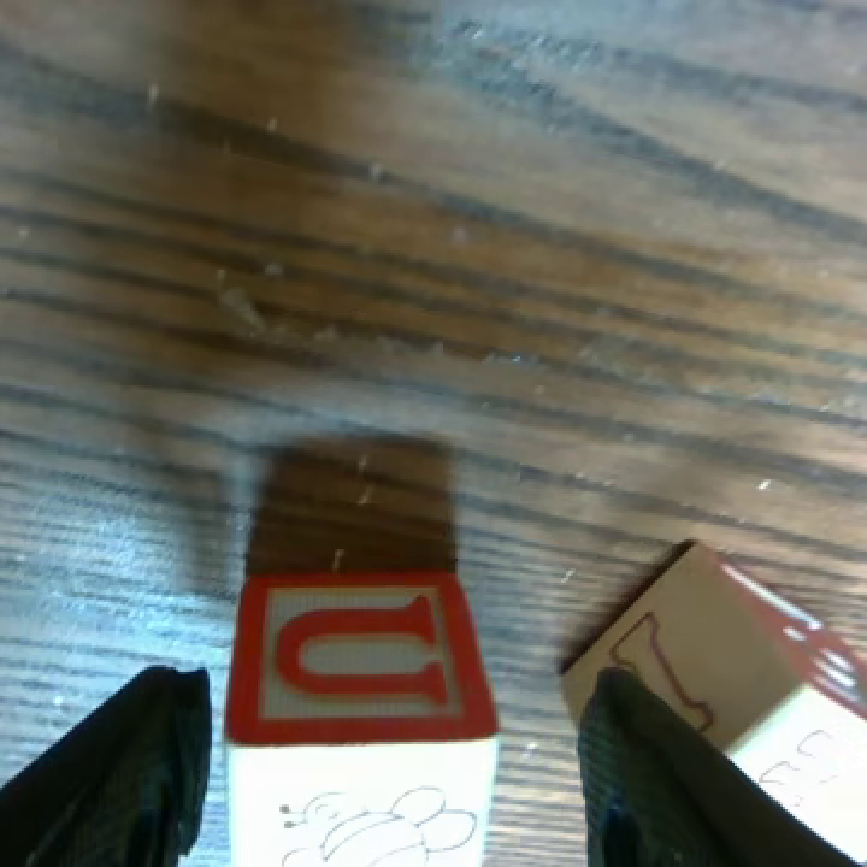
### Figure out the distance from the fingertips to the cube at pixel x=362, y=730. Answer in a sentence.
From the end effector fingertips to the cube at pixel x=362, y=730 it is 0.011 m.

